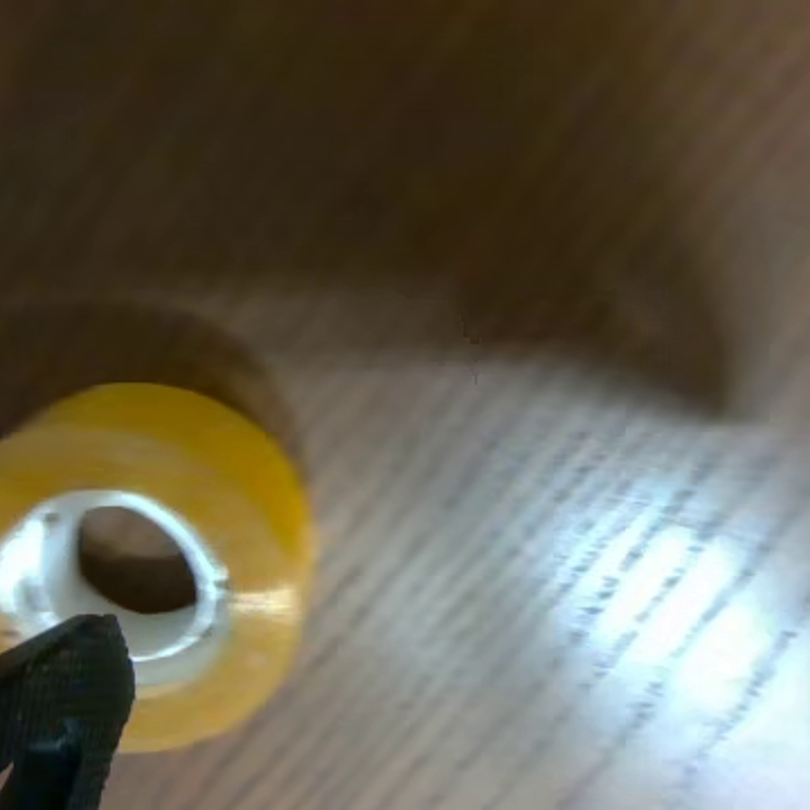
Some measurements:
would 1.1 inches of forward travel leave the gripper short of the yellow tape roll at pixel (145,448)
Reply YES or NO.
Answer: NO.
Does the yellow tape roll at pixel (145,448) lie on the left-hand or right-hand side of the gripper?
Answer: In this image, the yellow tape roll at pixel (145,448) sits on the gripper's left.
